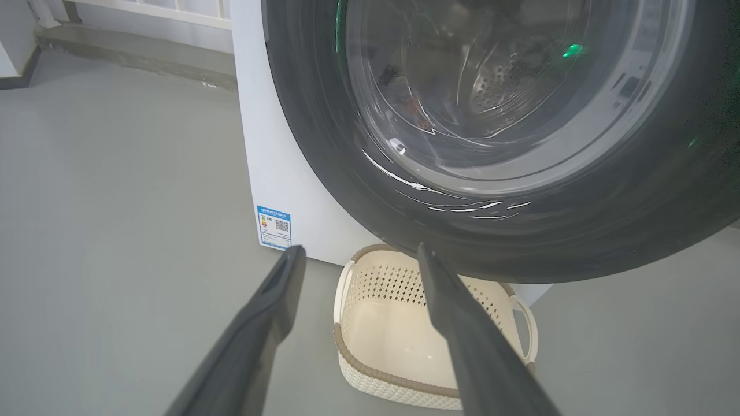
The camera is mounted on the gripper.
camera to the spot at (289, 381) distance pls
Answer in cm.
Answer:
~43.9 cm
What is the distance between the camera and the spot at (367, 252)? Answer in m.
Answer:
~0.498 m
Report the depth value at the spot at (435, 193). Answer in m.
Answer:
~0.410 m
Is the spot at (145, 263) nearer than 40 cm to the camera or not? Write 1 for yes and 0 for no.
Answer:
0
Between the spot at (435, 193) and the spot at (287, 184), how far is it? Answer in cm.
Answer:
~24.6 cm
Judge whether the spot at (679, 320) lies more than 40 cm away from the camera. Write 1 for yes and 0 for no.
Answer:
1
